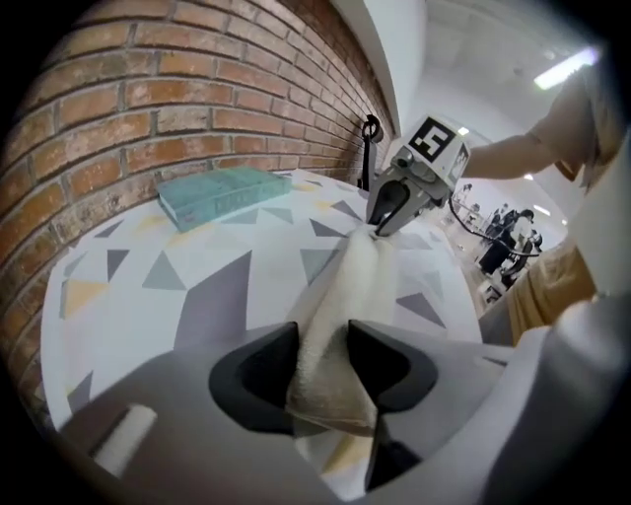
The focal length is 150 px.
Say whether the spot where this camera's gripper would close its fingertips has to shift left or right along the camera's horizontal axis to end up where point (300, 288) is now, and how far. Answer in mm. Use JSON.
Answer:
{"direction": "left", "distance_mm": 25}

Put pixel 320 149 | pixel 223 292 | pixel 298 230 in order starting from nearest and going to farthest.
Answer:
pixel 223 292 → pixel 298 230 → pixel 320 149

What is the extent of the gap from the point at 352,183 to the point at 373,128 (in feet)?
1.744

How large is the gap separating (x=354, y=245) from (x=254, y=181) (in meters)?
0.228

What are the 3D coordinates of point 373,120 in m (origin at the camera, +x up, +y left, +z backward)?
(0.820, -0.355, -0.715)

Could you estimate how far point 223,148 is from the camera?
0.280 m

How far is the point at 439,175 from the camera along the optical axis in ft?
0.467

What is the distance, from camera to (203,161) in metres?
0.258

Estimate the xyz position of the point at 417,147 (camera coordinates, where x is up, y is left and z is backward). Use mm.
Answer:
(143, -139, -155)

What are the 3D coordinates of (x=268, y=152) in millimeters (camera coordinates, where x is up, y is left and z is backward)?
(312, 151, -403)

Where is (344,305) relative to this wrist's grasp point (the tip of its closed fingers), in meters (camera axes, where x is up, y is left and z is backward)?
(0.008, -0.015, -0.008)

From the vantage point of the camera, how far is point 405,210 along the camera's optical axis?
0.201 metres

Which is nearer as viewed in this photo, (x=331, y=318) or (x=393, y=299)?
(x=331, y=318)

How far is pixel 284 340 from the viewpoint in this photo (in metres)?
0.077

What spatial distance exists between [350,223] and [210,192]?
0.255 m

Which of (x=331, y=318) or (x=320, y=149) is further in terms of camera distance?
(x=320, y=149)

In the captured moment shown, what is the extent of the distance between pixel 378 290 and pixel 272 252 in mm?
130

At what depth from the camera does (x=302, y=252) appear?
0.620ft

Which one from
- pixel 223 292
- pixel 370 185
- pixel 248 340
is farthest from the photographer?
pixel 370 185

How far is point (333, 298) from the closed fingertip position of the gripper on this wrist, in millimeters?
18

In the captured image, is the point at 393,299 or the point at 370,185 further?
the point at 370,185

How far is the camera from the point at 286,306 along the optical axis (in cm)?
12.8

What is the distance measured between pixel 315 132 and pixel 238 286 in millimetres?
666

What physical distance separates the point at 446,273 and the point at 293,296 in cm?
27.7

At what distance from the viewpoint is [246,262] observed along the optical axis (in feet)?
0.512

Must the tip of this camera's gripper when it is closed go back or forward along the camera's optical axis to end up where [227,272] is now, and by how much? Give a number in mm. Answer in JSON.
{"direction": "forward", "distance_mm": 30}

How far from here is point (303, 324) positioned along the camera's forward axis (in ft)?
0.386
